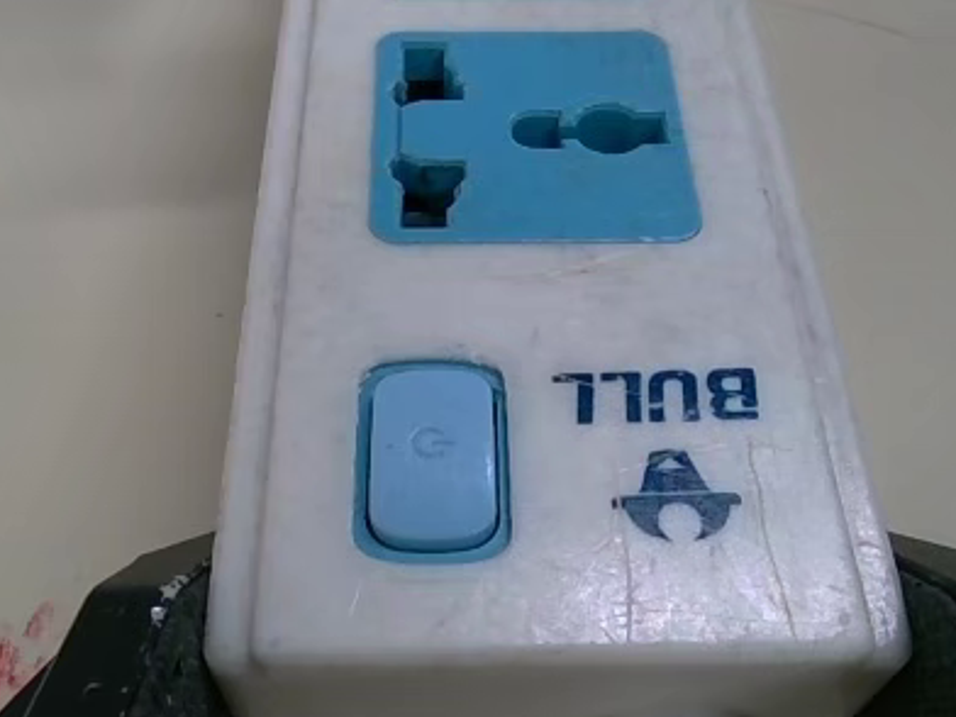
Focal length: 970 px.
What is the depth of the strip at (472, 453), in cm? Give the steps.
True size ~ 5.6 cm
Edges: (232, 424), (873, 503)
Apparent size = sqrt((873 - 232)**2 + (503 - 424)**2) = 646 px
Depth = focal length * true size / apparent size = 970 * 5.6 / 646 = 8.4 cm
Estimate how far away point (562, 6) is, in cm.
11.5
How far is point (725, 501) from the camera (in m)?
0.08
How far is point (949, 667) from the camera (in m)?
0.07
